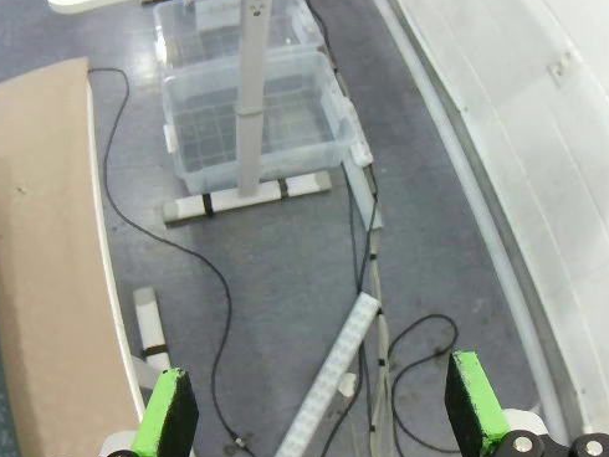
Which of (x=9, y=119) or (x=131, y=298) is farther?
(x=131, y=298)

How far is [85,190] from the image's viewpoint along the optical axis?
356 millimetres

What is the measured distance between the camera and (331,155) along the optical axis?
132.7 cm

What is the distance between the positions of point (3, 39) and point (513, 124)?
2000mm

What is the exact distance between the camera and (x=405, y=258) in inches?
52.03

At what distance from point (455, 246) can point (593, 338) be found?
20.16 inches

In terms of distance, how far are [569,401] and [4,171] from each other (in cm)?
146.4

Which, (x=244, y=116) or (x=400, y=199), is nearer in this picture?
(x=244, y=116)

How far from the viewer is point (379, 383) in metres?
1.172

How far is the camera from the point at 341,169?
1.410m

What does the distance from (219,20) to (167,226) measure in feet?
2.648

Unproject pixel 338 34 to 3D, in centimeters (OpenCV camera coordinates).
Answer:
(12.2, -76.5, 166.5)

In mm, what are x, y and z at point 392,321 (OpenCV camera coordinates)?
(247, 261, 1247)

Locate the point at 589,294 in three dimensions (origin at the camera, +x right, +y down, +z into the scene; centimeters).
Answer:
(76.4, 17.0, 103.9)

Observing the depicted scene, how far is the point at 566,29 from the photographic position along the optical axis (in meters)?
0.914

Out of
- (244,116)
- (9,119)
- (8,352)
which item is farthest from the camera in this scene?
(244,116)

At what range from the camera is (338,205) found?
1366 millimetres

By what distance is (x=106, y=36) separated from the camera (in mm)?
1542

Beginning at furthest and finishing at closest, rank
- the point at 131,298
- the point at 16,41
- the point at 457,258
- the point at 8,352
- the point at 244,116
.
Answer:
the point at 16,41, the point at 457,258, the point at 131,298, the point at 244,116, the point at 8,352

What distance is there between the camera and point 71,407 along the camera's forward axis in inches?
11.39

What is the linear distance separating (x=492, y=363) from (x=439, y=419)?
0.794 ft

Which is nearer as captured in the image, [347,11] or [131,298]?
[131,298]

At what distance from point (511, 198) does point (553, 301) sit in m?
0.348
